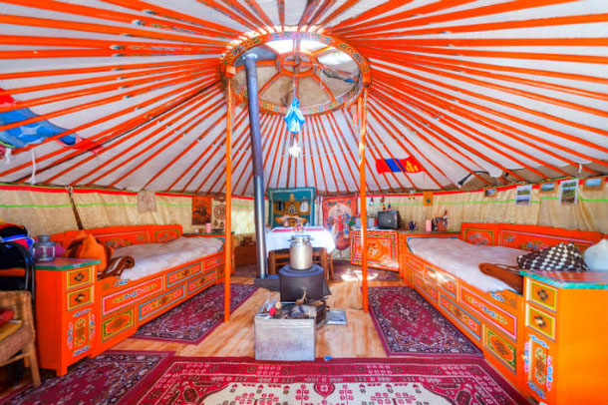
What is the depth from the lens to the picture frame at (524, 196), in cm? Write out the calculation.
Opposite edges: (523, 185), (523, 205)
Actual size across the view ≈ 32.9 cm
Apparent size = 205 - 185 = 20 px
Focal length ≈ 250 px
Distance from the camera = focal length · actual size / apparent size = 250 · 32.9 / 20 = 411.2 cm
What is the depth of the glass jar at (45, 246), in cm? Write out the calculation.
Opposite edges: (44, 234), (44, 261)
Actual size across the view ≈ 25.4 cm
Apparent size = 261 - 234 = 27 px
Distance from the camera = focal length · actual size / apparent size = 250 · 25.4 / 27 = 235.2 cm
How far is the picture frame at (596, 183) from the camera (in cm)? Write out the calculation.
Opposite edges: (582, 181), (607, 181)
Actual size across the view ≈ 32.1 cm
Apparent size = 607 - 582 = 25 px
Distance from the camera = focal length · actual size / apparent size = 250 · 32.1 / 25 = 321.0 cm
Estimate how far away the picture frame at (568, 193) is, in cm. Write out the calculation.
Opposite edges: (568, 179), (568, 204)
Actual size across the view ≈ 34.3 cm
Apparent size = 204 - 179 = 25 px
Distance from the camera = focal length · actual size / apparent size = 250 · 34.3 / 25 = 343.0 cm
